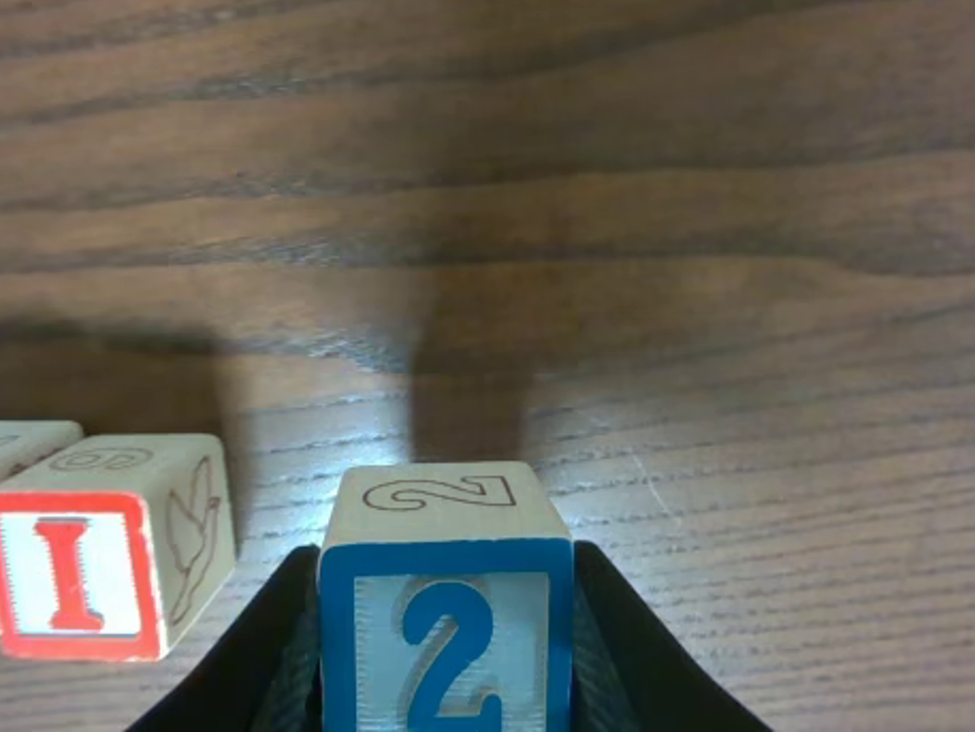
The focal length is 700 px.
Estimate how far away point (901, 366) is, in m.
0.120
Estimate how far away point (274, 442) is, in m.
0.137
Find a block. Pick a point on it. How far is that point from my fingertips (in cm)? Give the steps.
Where the fingertips would meet: pixel (433, 599), depth ≈ 9.5 cm
Block: pixel (449, 549), depth ≈ 7.7 cm
Forward = object depth - fingertip depth = 7.7 - 9.5 = -1.8 cm
Right of the fingertips ≈ 0.2 cm
Down from the fingertips ≈ -1.2 cm
Total distance = √(forward² + right² + down²) = √((-1.8)² + 0.2² + (-1.2)²) = 2.2 cm
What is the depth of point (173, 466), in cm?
12.0
